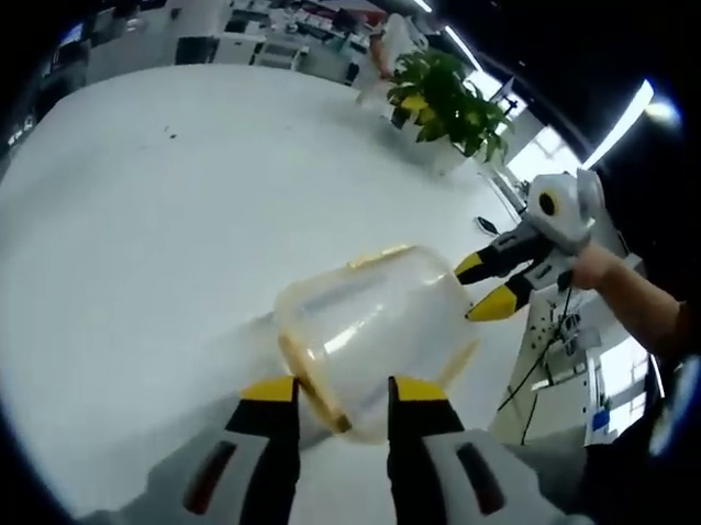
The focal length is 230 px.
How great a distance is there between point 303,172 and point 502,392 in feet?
1.552

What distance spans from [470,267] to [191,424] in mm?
289

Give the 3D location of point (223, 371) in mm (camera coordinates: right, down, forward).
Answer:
(-95, 81, 141)

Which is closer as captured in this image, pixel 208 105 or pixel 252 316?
pixel 252 316

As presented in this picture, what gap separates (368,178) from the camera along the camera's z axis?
1.294 feet

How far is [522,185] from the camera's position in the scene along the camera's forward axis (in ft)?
10.335

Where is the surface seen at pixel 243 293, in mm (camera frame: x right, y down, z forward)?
(-92, 26, 183)

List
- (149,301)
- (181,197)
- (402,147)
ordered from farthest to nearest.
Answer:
(402,147) > (181,197) > (149,301)

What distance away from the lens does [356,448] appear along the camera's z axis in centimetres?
15.2

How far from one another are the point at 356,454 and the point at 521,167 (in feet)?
18.223

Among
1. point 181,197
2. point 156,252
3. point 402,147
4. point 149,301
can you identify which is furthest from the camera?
point 402,147

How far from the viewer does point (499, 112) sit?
1.305ft

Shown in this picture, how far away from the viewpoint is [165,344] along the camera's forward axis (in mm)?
126

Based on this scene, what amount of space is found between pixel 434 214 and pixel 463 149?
0.252m

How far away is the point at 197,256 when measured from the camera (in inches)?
6.95

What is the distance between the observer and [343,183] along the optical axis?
13.58 inches

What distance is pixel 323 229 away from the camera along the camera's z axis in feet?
0.888

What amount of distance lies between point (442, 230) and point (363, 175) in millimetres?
185

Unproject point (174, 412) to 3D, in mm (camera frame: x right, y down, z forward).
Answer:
(-126, 105, 102)

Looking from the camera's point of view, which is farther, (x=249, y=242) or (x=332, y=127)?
(x=332, y=127)

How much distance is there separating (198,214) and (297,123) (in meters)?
0.310

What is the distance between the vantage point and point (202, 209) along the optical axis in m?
0.203

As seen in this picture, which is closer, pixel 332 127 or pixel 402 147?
pixel 332 127
